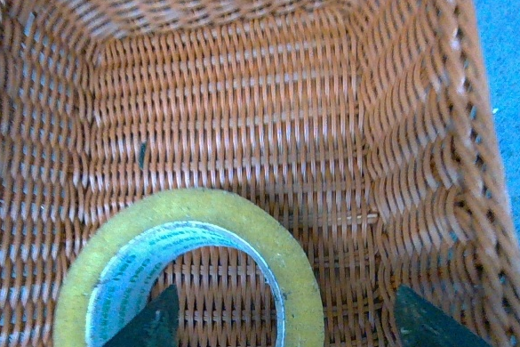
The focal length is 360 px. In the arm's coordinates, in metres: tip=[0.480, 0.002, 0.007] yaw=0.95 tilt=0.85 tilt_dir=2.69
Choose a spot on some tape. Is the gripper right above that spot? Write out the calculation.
Tape: at (109, 281)
Where the gripper would land: (288, 302)
Gap right in the image: about -0.075 m
Gap up in the image: about 0.008 m
Image right, in the arm's axes = (cos(yaw), sin(yaw)) = (cos(0.95), sin(0.95)) = (0.582, 0.813)
Image up, in the arm's axes = (-sin(yaw), cos(yaw)) = (-0.813, 0.582)
Move = gap right * image right + gap up * image up = -0.075 * (0.582, 0.813) + 0.008 * (-0.813, 0.582) = (-0.050, -0.056) m
Goal = tip + move = (0.480, 0.002) + (-0.050, -0.056) = (0.430, -0.054) m
Distance to move = sqrt((-0.050)^2 + (-0.056)^2) = 0.075 m
Lined up (within 0.02 m)? 0.075 >= 0.02, so no
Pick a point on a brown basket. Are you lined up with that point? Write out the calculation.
Brown basket: at (338, 111)
Where the gripper would land: (288, 302)
Gap right in the image: about 0.027 m
Gap up in the image: about 0.109 m
Image right, in the arm's axes = (cos(yaw), sin(yaw)) = (cos(0.95), sin(0.95)) = (0.582, 0.813)
Image up, in the arm's axes = (-sin(yaw), cos(yaw)) = (-0.813, 0.582)
Move = gap right * image right + gap up * image up = 0.027 * (0.582, 0.813) + 0.109 * (-0.813, 0.582) = (-0.073, 0.085) m
Goal = tip + move = (0.480, 0.002) + (-0.073, 0.085) = (0.407, 0.087) m
Distance to move = sqrt((-0.073)^2 + 0.085^2) = 0.112 m
Lined up (within 0.02 m)? 0.112 >= 0.02, so no
